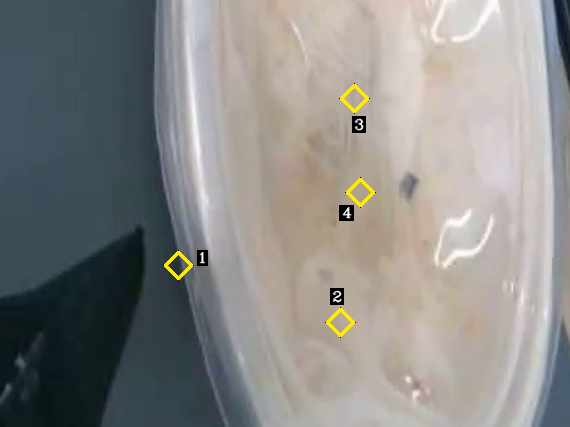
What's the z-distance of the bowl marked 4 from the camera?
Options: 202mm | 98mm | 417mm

202mm

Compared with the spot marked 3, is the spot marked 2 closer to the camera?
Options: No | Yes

Yes

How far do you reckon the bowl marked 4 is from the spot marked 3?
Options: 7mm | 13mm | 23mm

23mm

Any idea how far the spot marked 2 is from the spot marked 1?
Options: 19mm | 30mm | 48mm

48mm

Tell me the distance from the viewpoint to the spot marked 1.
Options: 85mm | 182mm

182mm

